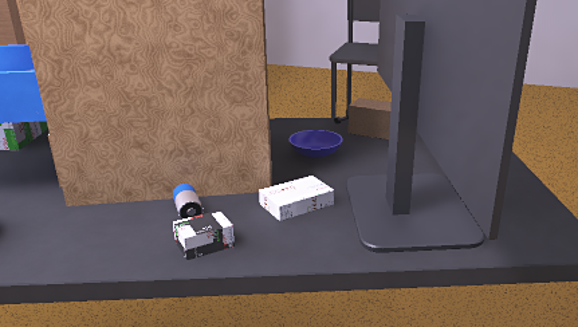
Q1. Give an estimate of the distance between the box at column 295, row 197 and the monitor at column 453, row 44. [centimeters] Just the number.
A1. 34

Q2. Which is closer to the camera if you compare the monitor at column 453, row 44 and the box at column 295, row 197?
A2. monitor

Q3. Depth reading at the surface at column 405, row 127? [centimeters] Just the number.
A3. 71

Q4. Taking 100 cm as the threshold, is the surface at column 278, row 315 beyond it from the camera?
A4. yes

